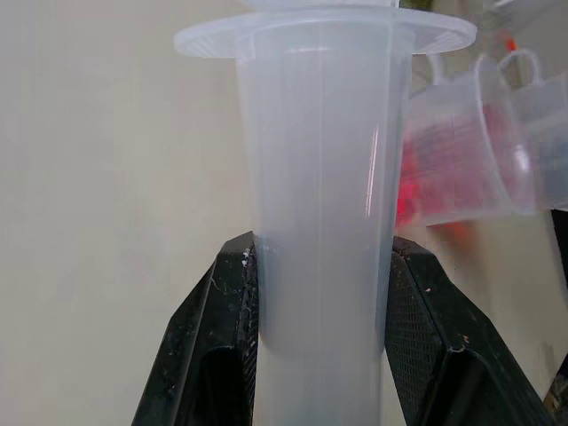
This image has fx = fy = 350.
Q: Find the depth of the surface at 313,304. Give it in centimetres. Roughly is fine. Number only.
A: 8
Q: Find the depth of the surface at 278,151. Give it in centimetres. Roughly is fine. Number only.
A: 7
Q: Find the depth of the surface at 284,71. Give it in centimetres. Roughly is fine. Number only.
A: 7
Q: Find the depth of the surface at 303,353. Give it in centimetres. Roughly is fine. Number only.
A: 8
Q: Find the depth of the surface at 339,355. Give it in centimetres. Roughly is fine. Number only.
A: 8
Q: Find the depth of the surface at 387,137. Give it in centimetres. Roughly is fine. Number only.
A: 7
